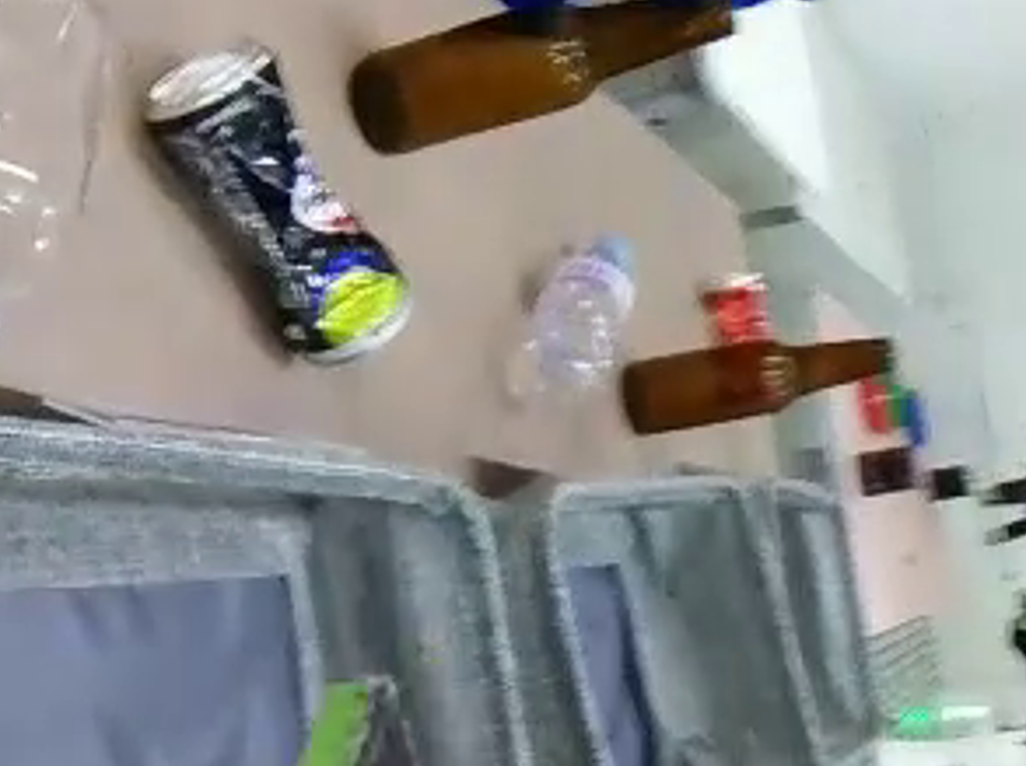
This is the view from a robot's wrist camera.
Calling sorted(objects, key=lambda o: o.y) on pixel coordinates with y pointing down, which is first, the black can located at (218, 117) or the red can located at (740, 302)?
the black can
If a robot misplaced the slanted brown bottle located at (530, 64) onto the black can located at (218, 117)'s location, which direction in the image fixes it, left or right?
right
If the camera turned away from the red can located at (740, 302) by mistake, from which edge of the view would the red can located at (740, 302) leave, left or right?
right
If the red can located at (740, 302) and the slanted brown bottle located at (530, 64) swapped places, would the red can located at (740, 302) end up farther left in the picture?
yes
